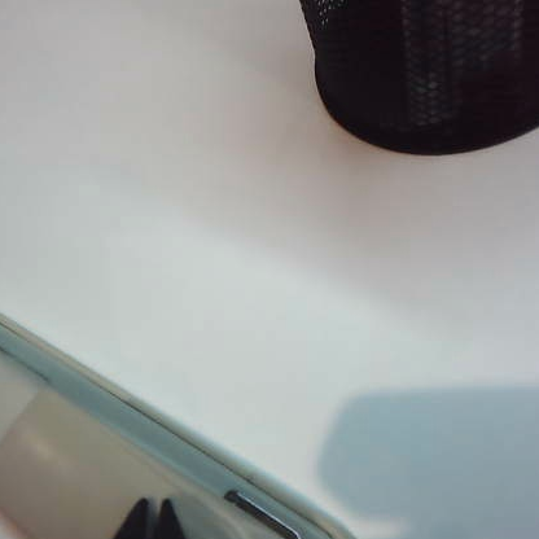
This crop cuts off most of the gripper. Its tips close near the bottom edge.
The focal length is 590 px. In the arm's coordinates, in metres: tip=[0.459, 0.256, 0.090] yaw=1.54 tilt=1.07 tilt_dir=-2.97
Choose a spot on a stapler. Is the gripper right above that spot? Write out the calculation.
Stapler: pixel (101, 459)
Spot straight below the gripper: (185, 525)
Error right in the image ≈ -0.018 m
Error up in the image ≈ 0.012 m
Image right, in the arm's axes = (cos(yaw), sin(yaw)) = (cos(1.54), sin(1.54)) = (0.031, 1.000)
Image up, in the arm's axes = (-sin(yaw), cos(yaw)) = (-1.000, 0.031)
Move = error right · image right + error up · image up = -0.018 · (0.031, 1.000) + 0.012 · (-1.000, 0.031) = (-0.013, -0.018) m
Target = tip + move = (0.459, 0.256) + (-0.013, -0.018) = (0.446, 0.238) m
Length of the move = √((-0.013)² + (-0.018)²) = 0.022 m
Lined up (within 0.02 m)? 0.022 ≥ 0.02, so no
